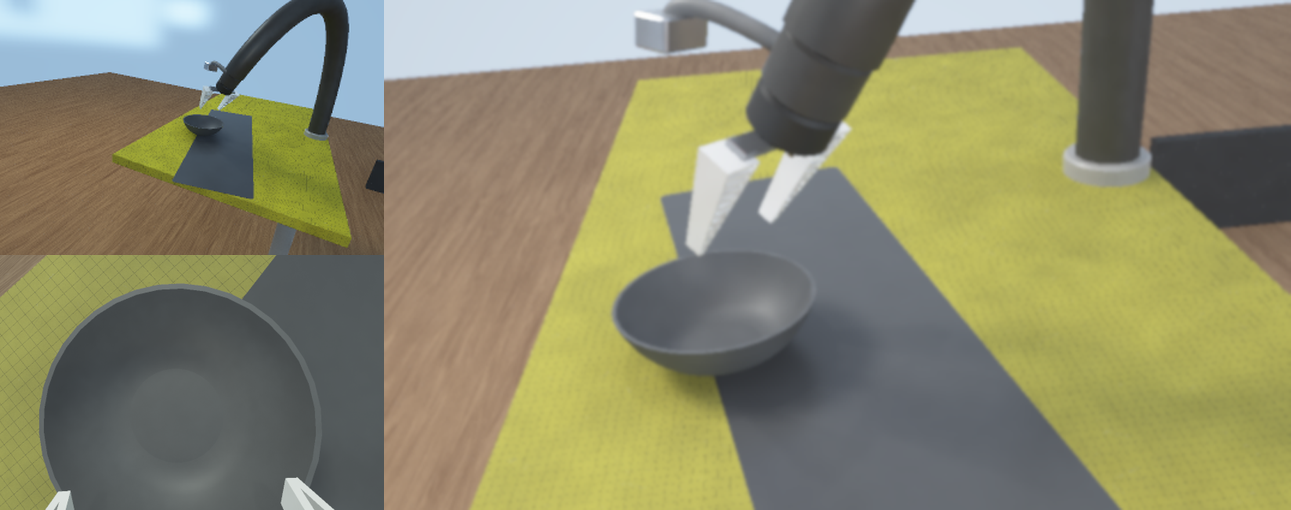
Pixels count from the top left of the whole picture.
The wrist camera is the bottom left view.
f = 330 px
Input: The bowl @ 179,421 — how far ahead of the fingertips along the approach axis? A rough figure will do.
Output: About 0.09 m along the axis.
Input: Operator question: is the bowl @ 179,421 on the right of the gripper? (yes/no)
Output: yes
